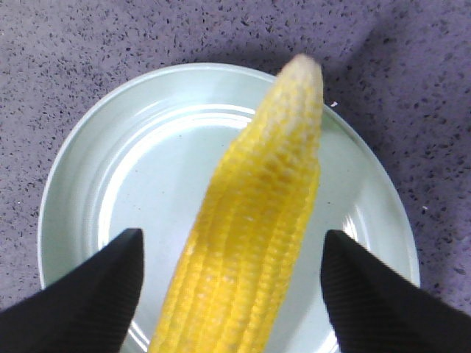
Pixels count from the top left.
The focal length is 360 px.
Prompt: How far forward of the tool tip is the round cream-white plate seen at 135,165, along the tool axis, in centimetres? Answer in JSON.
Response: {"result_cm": 8.8}

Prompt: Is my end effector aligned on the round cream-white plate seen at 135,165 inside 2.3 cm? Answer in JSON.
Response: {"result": false}

